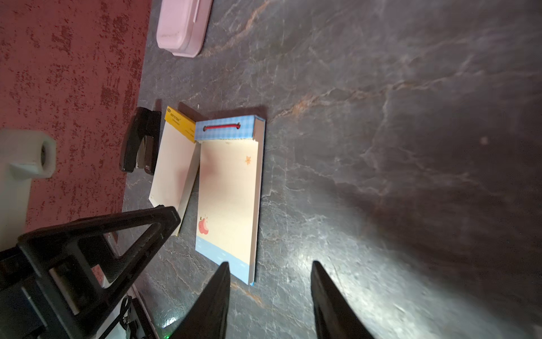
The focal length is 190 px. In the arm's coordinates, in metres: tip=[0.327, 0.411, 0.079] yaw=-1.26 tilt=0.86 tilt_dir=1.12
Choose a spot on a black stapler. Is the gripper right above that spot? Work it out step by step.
Black stapler: pixel (144, 127)
Going straight down, the gripper lands at: (321, 244)
Error right in the picture ~ -0.284 m
Error up in the picture ~ 0.125 m
Picture right, in the arm's axes = (cos(yaw), sin(yaw)) = (cos(-1.26), sin(-1.26)) = (0.306, -0.952)
Picture up, in the arm's axes = (-sin(yaw), cos(yaw)) = (0.952, 0.306)
Move = error right * picture right + error up * picture up = -0.284 * (0.306, -0.952) + 0.125 * (0.952, 0.306) = (0.032, 0.309) m
Target = tip + move = (0.327, 0.411) + (0.032, 0.309) = (0.359, 0.720) m
Length of the move = sqrt(0.032**2 + 0.309**2) = 0.311 m
Lined up (within 0.02 m)? 0.311 >= 0.02, so no
